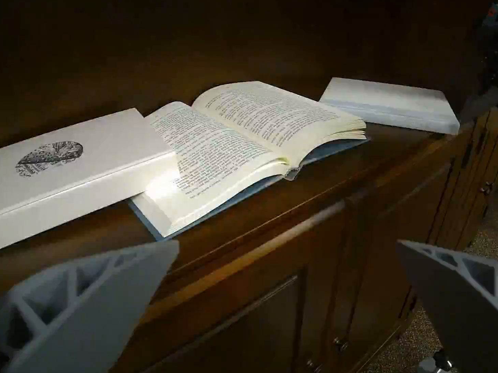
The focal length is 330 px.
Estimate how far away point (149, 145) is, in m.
0.352
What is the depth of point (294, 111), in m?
0.457
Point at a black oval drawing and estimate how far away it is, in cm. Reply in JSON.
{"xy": [57, 153], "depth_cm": 34.2}
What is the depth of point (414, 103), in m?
0.598
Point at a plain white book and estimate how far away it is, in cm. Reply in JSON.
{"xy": [378, 102], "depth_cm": 59.6}
